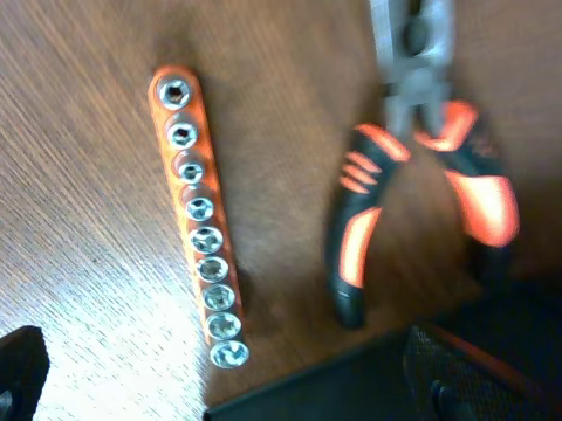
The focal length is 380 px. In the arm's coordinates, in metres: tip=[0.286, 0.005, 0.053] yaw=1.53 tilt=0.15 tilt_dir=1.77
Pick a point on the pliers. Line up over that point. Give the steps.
Pliers: at (413, 33)
Spot straight below the gripper: (207, 251)
Offset right in the image: about 0.069 m
Offset up in the image: about 0.073 m
Image right, in the arm's axes = (cos(yaw), sin(yaw)) = (cos(1.53), sin(1.53)) = (0.041, 0.999)
Image up, in the arm's axes = (-sin(yaw), cos(yaw)) = (-0.999, 0.041)
Move = offset right * image right + offset up * image up = 0.069 * (0.041, 0.999) + 0.073 * (-0.999, 0.041) = (-0.070, 0.072) m
Goal = tip + move = (0.286, 0.005) + (-0.070, 0.072) = (0.216, 0.077) m
Length of the move = sqrt((-0.070)^2 + 0.072^2) = 0.100 m
Lined up already (within 0.02 m)? 0.100 >= 0.02, so no
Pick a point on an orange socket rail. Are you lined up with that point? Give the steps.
Orange socket rail: at (175, 92)
Spot straight below the gripper: (207, 251)
Offset right in the image: about -0.009 m
Offset up in the image: about 0.055 m
Image right, in the arm's axes = (cos(yaw), sin(yaw)) = (cos(1.53), sin(1.53)) = (0.041, 0.999)
Image up, in the arm's axes = (-sin(yaw), cos(yaw)) = (-0.999, 0.041)
Move = offset right * image right + offset up * image up = -0.009 * (0.041, 0.999) + 0.055 * (-0.999, 0.041) = (-0.055, -0.007) m
Goal = tip + move = (0.286, 0.005) + (-0.055, -0.007) = (0.231, -0.002) m
Length of the move = sqrt((-0.055)^2 + (-0.007)^2) = 0.055 m
Lined up (within 0.02 m)? 0.055 >= 0.02, so no
